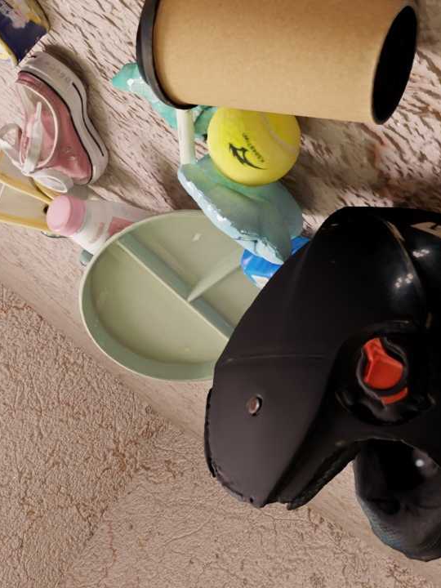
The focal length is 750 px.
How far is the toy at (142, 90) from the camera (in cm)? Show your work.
Opposite edges: (114, 75), (208, 126)
True size ≈ 8.5 cm
Apparent size = √((208 − 114)² + (126 − 75)²) = 107 px
Distance = focal length × true size ÷ apparent size = 750 × 8.5 ÷ 107 = 59.6 cm
